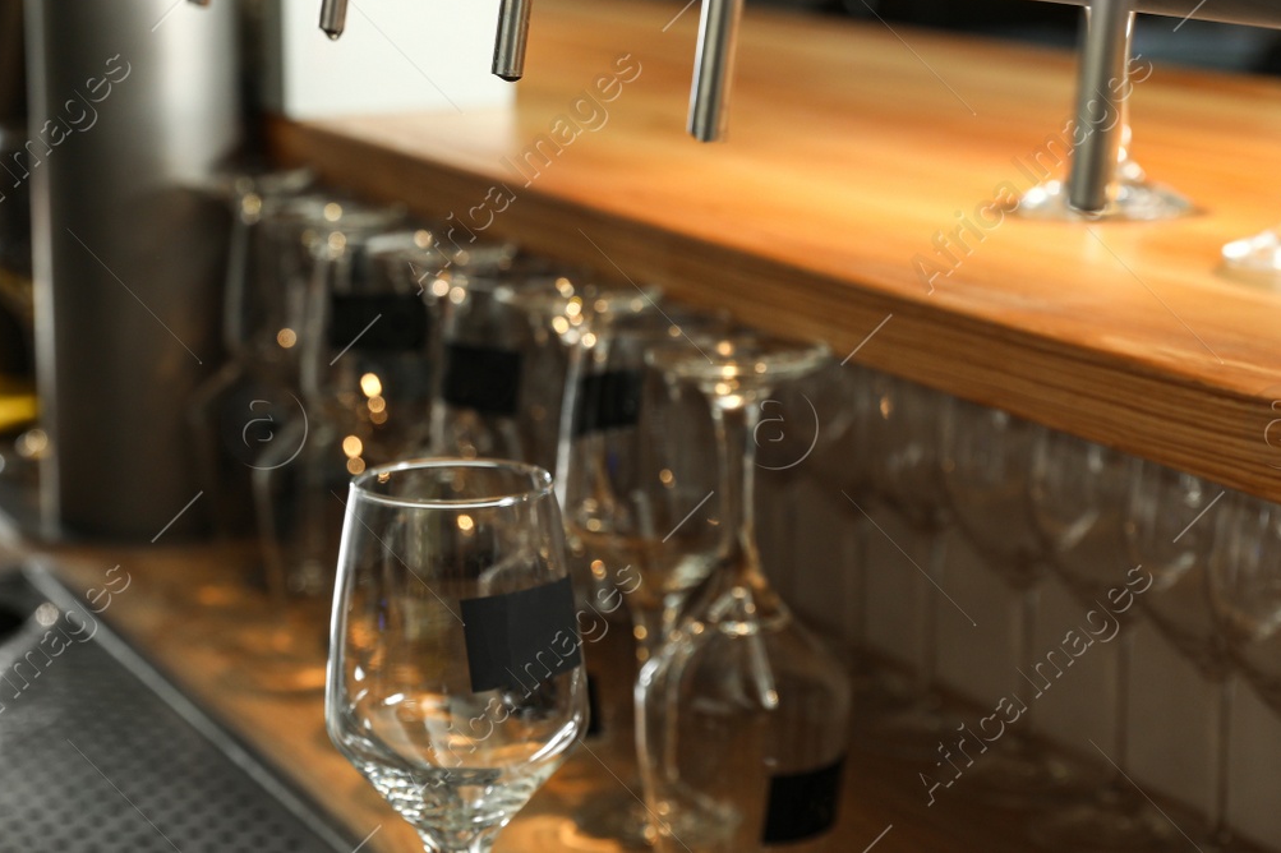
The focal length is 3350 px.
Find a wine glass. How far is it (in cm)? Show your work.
Location: (1013, 559)
Edges: (985, 409), (1026, 805)
Apparent span = √((1026 - 985)² + (805 - 409)²) = 398 px
Actual span ≈ 16.3 cm
Depth = focal length · actual span / apparent span = 3350 · 16.3 / 398 = 137.2 cm
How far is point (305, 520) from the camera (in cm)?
173.8
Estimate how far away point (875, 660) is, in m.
1.599
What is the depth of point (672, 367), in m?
1.316
